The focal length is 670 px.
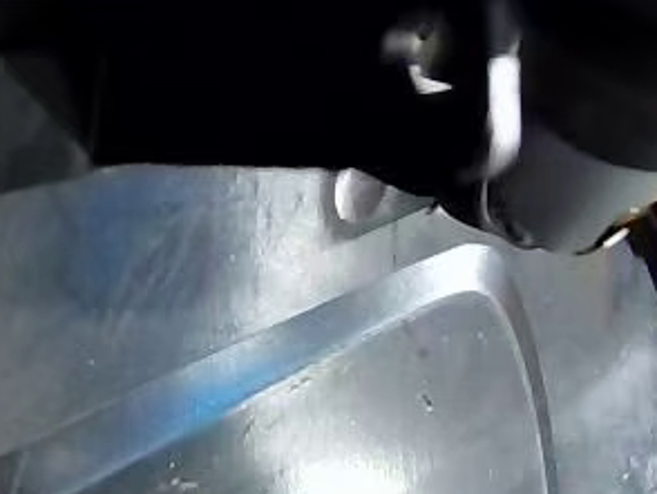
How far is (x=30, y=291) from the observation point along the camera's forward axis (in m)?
0.098

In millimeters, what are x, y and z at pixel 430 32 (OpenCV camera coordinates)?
(10, -22, 66)

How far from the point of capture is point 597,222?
0.092 meters

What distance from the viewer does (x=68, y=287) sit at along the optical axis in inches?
3.98

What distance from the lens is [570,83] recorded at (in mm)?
67

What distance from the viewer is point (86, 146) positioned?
0.099 m

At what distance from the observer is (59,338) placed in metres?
0.101

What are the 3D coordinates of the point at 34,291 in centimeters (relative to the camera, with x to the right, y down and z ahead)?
(-4.3, 0.6, 9.8)

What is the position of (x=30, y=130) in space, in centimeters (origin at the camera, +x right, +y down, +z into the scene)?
(-4.3, -1.7, 9.5)

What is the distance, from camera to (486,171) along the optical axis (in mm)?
76

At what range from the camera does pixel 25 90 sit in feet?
0.309

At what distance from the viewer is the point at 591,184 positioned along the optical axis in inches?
3.22
